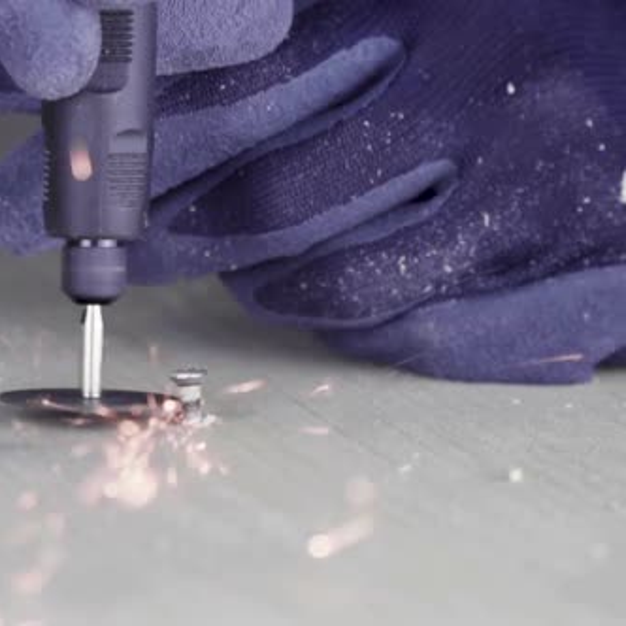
Q: If you measured straight from pixel (x=536, y=408) to the cutting disc at (x=95, y=406) with a ruler, what would you get? Tell me briefly.
A: Straight-line distance, pixel (x=536, y=408) to the cutting disc at (x=95, y=406): 8.8 cm.
Q: Estimate how far pixel (x=236, y=65) lies from pixel (x=229, y=10) in the physical scene. Answer in a sentence.
A: Between pixel (x=229, y=10) and pixel (x=236, y=65), the distance is 2.6 cm.
Q: What's the depth to the cutting disc? Answer in a sentence.
A: The image puts the cutting disc at a depth of 54.9 cm.
